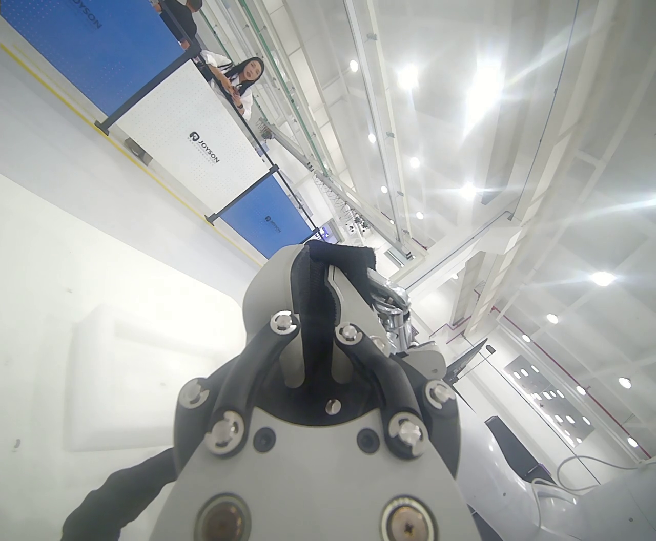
The camera depth at the point at (x=199, y=295) is 0.63 meters.
With the point at (x=154, y=92) set to zero depth, the point at (x=496, y=333) sits at 4.53 meters.
In this photo, of the point at (x=570, y=140) and the point at (x=200, y=268), the more distant one is the point at (x=570, y=140).
In camera coordinates, the point at (x=436, y=182) has a depth of 4.66 meters.
The image puts the point at (x=163, y=133) at a depth of 2.42 meters.
